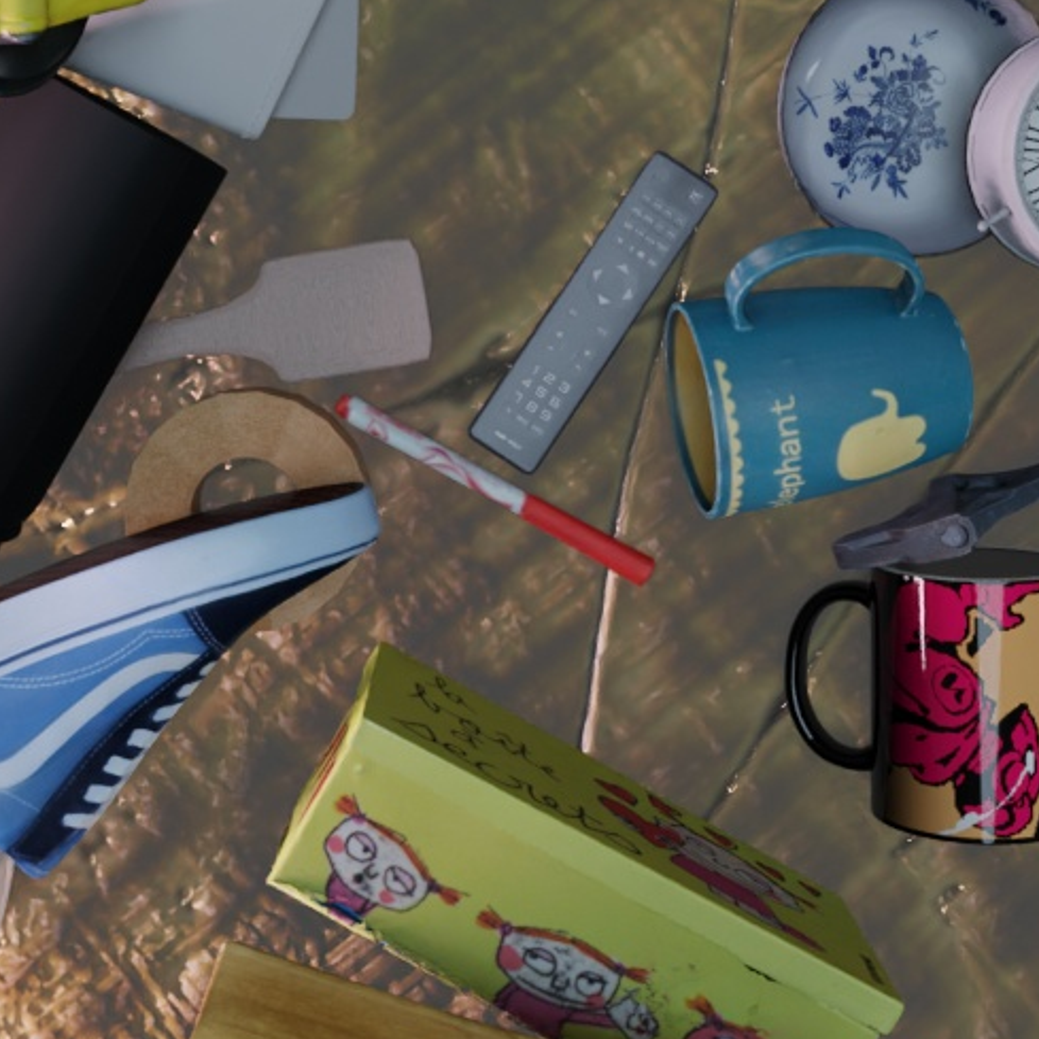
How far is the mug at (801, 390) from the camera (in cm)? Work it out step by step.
Endpoints: (670, 410), (961, 328)
Actual size ≈ 11.4 cm
Size in pixels = √((961 − 670)² + (410 − 328)²) = 302 px
Focal length ≈ 1950 px
Distance from the camera = focal length × actual size / size in pixels = 1950 × 11.4 / 302 = 73.6 cm
